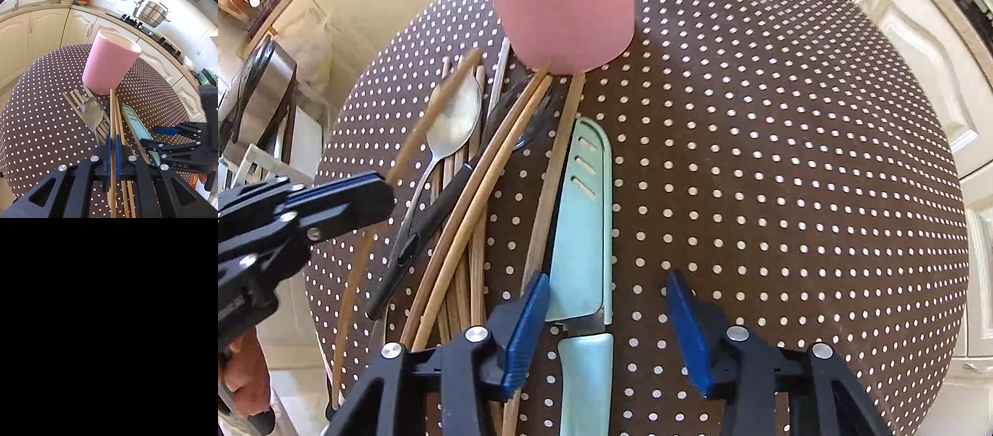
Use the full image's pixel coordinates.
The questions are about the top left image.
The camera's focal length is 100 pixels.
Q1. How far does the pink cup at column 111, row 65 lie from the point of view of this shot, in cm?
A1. It's about 15.4 cm away.

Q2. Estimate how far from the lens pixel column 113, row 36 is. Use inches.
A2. I'd estimate 6.7 in.

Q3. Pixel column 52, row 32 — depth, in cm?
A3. Somewhere near 74.6 cm.

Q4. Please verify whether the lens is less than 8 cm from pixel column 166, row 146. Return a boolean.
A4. False

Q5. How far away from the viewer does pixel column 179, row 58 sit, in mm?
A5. Roughly 700 mm from the viewpoint.

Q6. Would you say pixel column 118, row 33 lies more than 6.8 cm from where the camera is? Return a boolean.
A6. True

